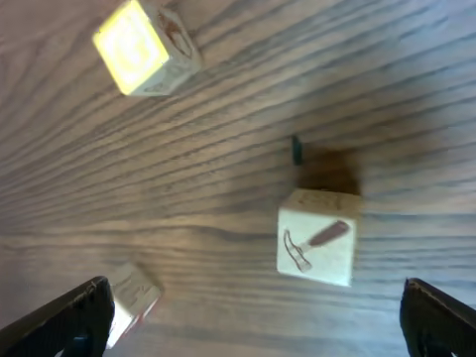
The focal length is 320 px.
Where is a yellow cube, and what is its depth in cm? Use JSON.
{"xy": [143, 45], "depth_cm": 13.7}
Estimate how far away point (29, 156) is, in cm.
22.4
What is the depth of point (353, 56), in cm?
13.5
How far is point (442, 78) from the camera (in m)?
0.125
